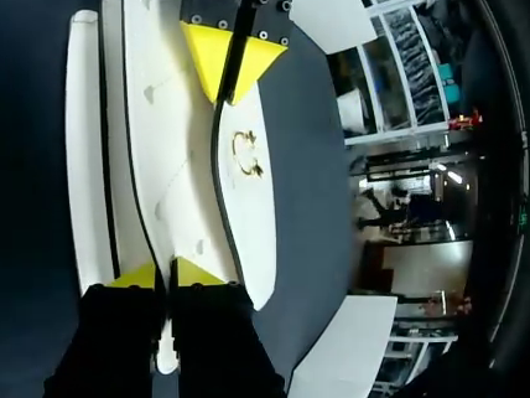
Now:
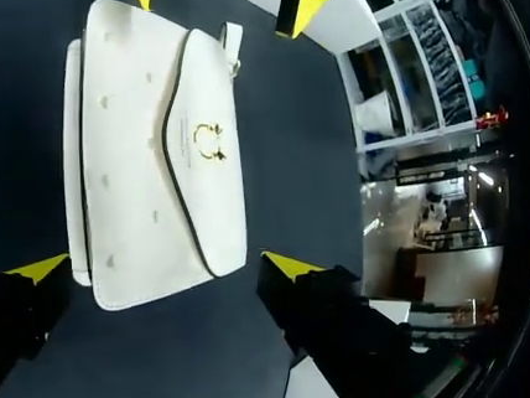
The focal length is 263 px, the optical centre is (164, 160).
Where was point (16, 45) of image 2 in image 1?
[3, 13]
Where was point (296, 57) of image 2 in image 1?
[296, 53]
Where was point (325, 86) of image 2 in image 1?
[319, 84]
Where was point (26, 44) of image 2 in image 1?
[16, 12]
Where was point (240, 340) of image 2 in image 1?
hidden
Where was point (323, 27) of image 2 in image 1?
[320, 25]
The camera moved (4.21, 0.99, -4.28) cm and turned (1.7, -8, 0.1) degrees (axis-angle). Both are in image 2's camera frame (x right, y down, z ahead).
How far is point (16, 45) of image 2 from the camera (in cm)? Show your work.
Match in image 1: (3, 13)
Lens distortion: too large to triangulate
Estimated depth ~ 17.8 cm
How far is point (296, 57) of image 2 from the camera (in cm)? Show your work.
Match in image 1: (296, 53)
Lens distortion: too large to triangulate
Estimated depth ~ 38.7 cm
